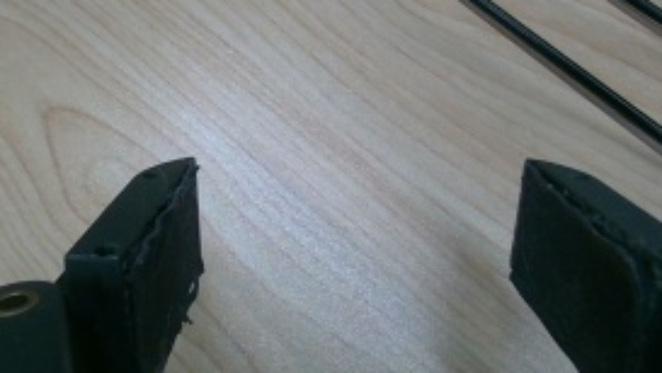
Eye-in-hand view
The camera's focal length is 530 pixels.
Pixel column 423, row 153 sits 131 millimeters from the camera.
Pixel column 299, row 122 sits 132 millimeters from the camera.
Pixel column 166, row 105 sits 132 millimeters from the camera.
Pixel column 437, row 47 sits 142 millimeters from the camera.
